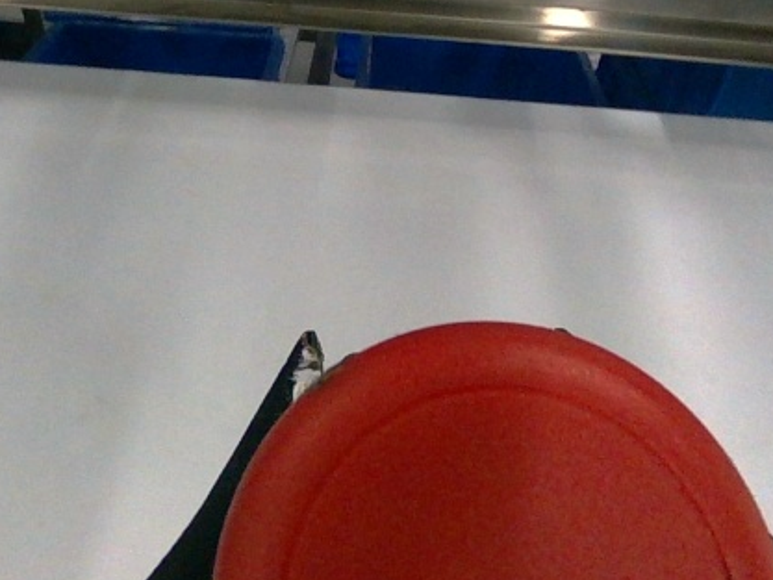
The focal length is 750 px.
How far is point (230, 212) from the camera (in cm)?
50.0
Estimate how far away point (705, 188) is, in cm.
54.8
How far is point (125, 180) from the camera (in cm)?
51.4
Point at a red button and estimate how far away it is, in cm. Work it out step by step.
Pixel: (499, 508)
Endpoints: (245, 470), (736, 470)
Size in the image = 736 - 245 = 491 px
Physical size ~ 4.7 cm
Depth = focal length * physical size / size in the image = 750 * 4.7 / 491 = 7.2 cm
